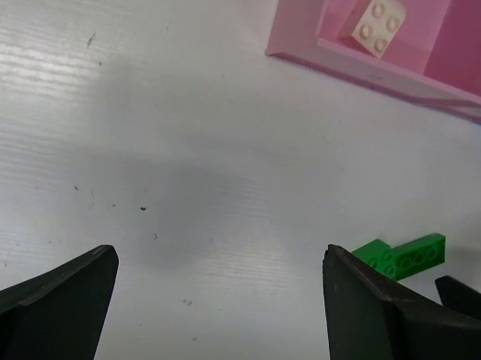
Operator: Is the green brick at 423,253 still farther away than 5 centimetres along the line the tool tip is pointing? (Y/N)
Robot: Y
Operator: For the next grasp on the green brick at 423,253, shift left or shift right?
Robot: I'd say right.
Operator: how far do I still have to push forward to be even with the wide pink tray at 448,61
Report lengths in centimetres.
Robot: Close to 19.5 centimetres.
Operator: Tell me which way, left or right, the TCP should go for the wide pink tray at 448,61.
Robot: Right!
